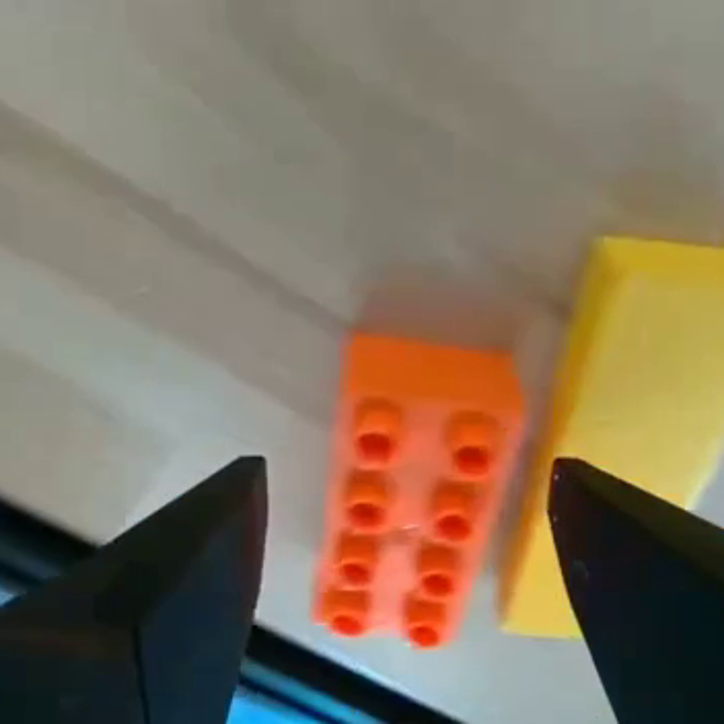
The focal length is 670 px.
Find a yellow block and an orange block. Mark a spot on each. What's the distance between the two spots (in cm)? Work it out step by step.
Yellow block: pixel (644, 420), depth ≈ 10.7 cm
Orange block: pixel (414, 513), depth ≈ 11.4 cm
Gap in the image plane ≈ 4.0 cm
Depth gap = 11.4 - 10.7 = 0.7 cm
Total distance = √(gap in the image plane² + depth gap²) = √(4.0² + 0.7²) = 4.1 cm
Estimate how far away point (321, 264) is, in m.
0.115
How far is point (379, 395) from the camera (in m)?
0.104
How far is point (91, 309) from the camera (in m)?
0.126
